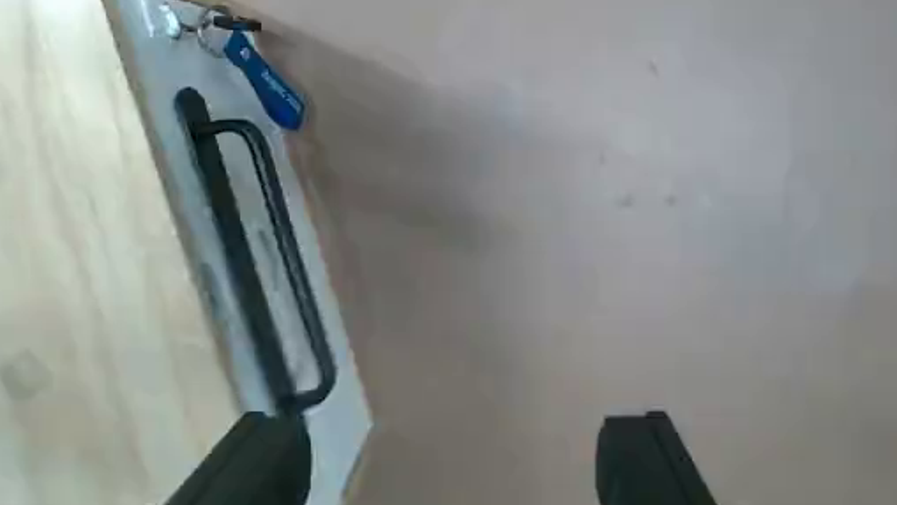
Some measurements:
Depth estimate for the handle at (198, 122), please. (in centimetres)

36.2 cm

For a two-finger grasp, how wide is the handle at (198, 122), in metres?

0.037 m

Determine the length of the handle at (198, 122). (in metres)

0.167 m

